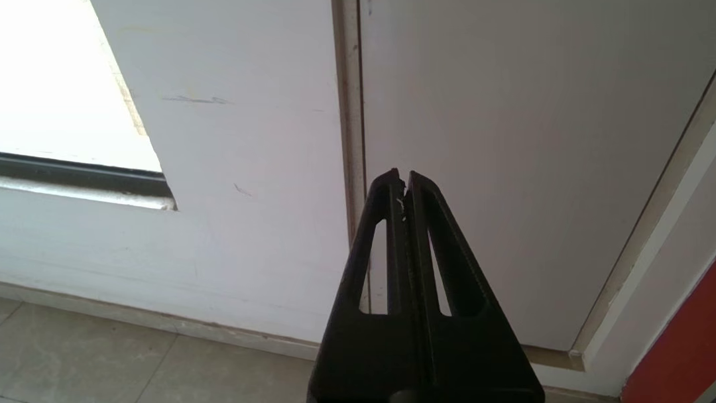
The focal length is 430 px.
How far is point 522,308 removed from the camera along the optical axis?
99.3cm

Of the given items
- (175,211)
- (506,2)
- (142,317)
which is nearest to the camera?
(506,2)

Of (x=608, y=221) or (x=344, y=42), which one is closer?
(x=344, y=42)

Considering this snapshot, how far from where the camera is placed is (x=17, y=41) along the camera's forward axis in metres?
0.90

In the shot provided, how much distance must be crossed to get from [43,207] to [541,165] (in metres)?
1.21

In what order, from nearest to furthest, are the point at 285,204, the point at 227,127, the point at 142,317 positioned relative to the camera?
the point at 227,127, the point at 285,204, the point at 142,317

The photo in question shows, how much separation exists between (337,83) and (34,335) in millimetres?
1369

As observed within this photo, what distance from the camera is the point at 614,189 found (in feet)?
2.45

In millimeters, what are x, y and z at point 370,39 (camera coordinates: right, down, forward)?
(20, -254, 686)

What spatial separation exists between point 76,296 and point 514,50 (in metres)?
1.48

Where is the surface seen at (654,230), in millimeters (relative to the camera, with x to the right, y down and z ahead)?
(529, 53, 765)

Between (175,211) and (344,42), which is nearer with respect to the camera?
(344,42)

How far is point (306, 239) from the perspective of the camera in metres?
0.98

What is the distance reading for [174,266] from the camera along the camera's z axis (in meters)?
1.17

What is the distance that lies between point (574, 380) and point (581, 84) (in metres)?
0.78

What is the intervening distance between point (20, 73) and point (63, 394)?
2.920ft

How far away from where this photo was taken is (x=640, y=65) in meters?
0.61

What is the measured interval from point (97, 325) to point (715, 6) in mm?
1696

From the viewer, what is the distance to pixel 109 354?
4.395 feet

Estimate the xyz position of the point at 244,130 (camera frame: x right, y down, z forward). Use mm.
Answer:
(-211, -134, 821)

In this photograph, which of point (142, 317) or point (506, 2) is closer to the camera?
point (506, 2)

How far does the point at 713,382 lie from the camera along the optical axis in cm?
70.0

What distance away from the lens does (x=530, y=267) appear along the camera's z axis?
2.977ft
